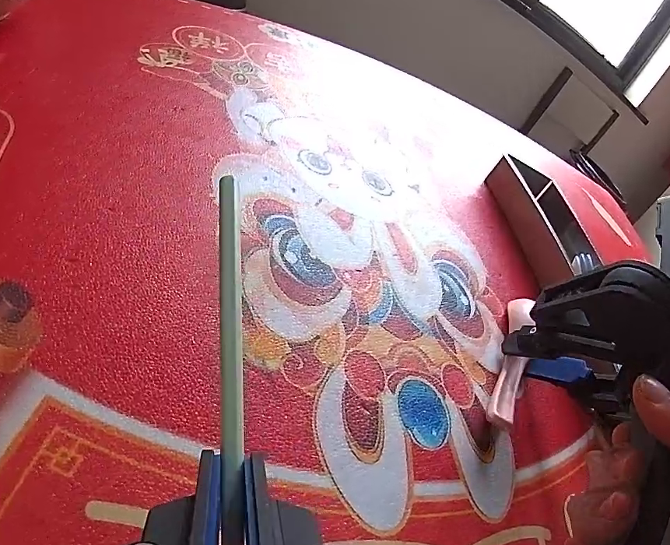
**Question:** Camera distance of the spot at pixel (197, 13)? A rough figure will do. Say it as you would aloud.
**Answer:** forty-seven centimetres

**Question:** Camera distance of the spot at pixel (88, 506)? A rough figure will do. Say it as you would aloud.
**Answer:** thirteen centimetres

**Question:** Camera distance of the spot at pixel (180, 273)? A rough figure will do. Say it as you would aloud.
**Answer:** twenty-two centimetres

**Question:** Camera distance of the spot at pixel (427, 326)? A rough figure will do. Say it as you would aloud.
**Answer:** twenty-eight centimetres

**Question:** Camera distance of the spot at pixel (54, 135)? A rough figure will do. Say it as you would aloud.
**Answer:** twenty-four centimetres

